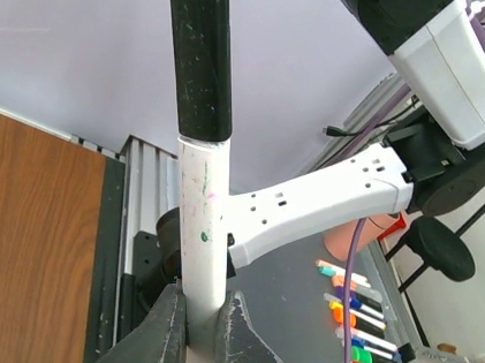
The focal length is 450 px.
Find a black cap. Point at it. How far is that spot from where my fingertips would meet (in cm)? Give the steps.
Where the fingertips would meet: pixel (204, 298), depth ≈ 14.8 cm
Black cap: pixel (202, 65), depth ≈ 9.2 cm
Ahead = object depth - fingertip depth = 9.2 - 14.8 = -5.6 cm
Right of the fingertips ≈ 0.2 cm
Down from the fingertips ≈ -5.7 cm
Distance = √(ahead² + right² + down²) = √((-5.6)² + 0.2² + (-5.7)²) = 8.0 cm
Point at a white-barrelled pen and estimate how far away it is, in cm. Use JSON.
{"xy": [205, 232], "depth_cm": 11.5}
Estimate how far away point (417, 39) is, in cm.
29.9
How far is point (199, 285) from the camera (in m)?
0.125
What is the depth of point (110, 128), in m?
0.708
